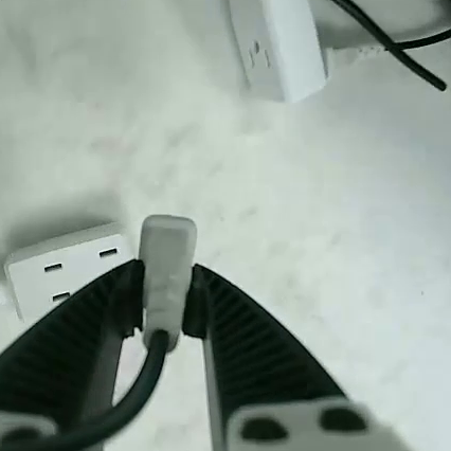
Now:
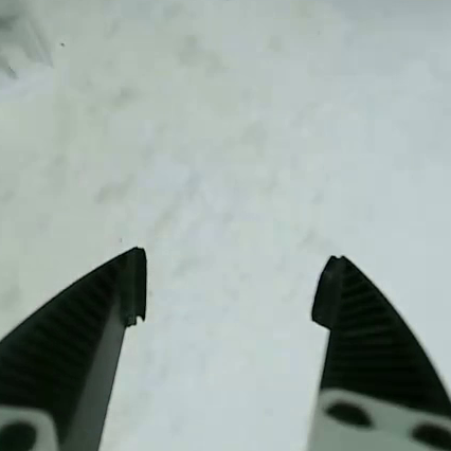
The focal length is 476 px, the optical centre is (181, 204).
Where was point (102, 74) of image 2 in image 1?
hidden
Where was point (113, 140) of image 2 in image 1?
[184, 357]
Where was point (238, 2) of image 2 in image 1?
[339, 235]
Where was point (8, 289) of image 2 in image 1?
out of view
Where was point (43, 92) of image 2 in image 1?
hidden
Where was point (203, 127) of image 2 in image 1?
hidden
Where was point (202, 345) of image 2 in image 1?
out of view
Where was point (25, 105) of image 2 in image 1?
hidden
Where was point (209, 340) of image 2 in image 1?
out of view
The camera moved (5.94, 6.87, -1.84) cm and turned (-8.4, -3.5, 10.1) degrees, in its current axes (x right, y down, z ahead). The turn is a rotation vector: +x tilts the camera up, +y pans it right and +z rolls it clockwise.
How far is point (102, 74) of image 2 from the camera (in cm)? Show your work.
Same point in image 1: hidden, so can't triangulate
Depth ≈ 23.8 cm
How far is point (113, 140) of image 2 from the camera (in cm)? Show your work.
Same point in image 1: (184, 357)
Lens distortion: small
Without the rotation = (184, 357) rotated by (8.4, 3.5, -10.1) degrees = (232, 278)
Disparity in y = 278 - 140 = 138 px
Pixels from centre = 278 - 204 = 74 px
Depth = (focal length * move down - pixels from centre * move ahead) / disparity = (476 * 6.87 - 74 * (-1.84)) / 138 = (3270.12 - (-136.16)) / 138 = 3406.28 / 138 = 24.7 cm
